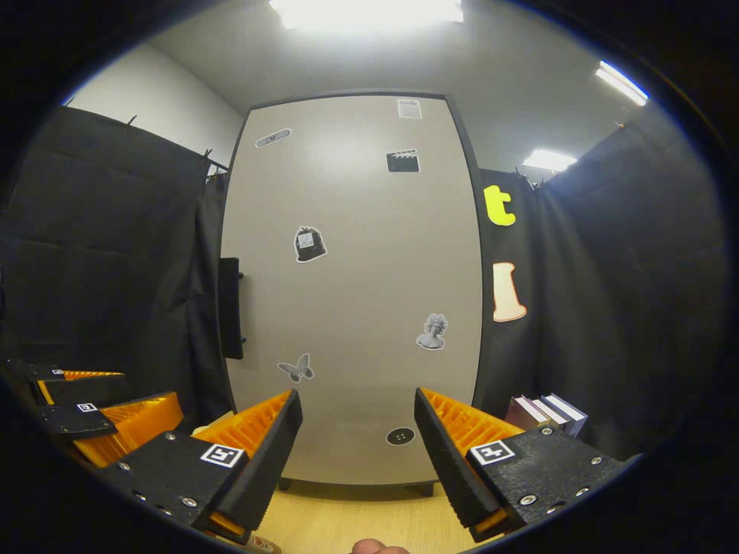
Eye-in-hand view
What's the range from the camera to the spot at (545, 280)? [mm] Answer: I'd estimate 889 millimeters.
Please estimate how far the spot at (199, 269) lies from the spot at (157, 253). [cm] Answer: It's about 20.7 centimeters.
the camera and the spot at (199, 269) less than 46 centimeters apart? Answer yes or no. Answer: No.
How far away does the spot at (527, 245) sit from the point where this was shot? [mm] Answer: The spot at (527, 245) sits about 984 millimeters away.
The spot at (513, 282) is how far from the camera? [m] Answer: The camera is 0.919 meters from the spot at (513, 282).
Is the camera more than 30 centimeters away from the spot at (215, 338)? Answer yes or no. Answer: Yes.
